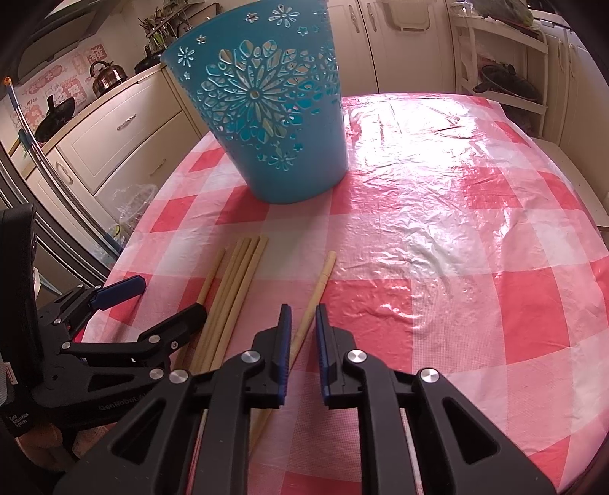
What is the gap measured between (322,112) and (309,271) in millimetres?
109

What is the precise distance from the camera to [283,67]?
0.338ft

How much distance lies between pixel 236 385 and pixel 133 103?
1399 millimetres

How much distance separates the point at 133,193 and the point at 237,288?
1037 millimetres

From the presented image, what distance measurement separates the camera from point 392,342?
0.356 ft

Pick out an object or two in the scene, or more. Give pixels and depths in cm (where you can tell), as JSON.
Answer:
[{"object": "metal kettle", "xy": [106, 77]}, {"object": "bin stand cream kitchen cabinets", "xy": [129, 129], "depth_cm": 80.7}, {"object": "lone chopstick", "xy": [318, 289], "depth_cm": 13.9}, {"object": "worktop", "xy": [437, 213], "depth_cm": 14.8}]

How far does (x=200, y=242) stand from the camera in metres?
0.199

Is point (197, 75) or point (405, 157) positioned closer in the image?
point (197, 75)

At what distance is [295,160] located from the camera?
0.160 metres

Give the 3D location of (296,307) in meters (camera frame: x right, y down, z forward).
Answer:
(-0.005, 0.031, 0.137)

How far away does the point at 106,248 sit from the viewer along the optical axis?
1.862ft

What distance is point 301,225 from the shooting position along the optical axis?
17.7 centimetres

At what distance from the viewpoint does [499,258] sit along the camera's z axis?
0.364 ft

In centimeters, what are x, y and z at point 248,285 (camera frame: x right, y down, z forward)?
(-3.8, 2.0, 15.6)

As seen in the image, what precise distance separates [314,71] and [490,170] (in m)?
0.174

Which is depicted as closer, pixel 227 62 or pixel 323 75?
pixel 227 62

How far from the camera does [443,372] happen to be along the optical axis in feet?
0.292

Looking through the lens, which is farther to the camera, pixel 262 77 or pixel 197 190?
pixel 197 190
